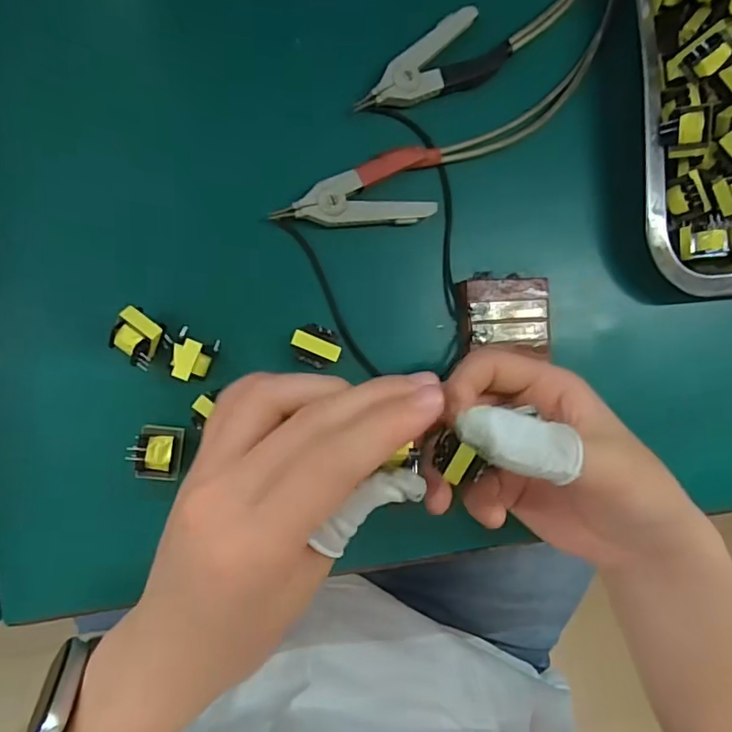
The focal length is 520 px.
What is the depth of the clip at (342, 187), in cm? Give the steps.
Edge pixels: (269, 215), (437, 209)
Real size ~ 8.9 cm
Apparent size = sqrt((437 - 269)**2 + (215 - 209)**2) = 168 px
Depth = focal length * real size / apparent size = 520 * 8.9 / 168 = 27.5 cm
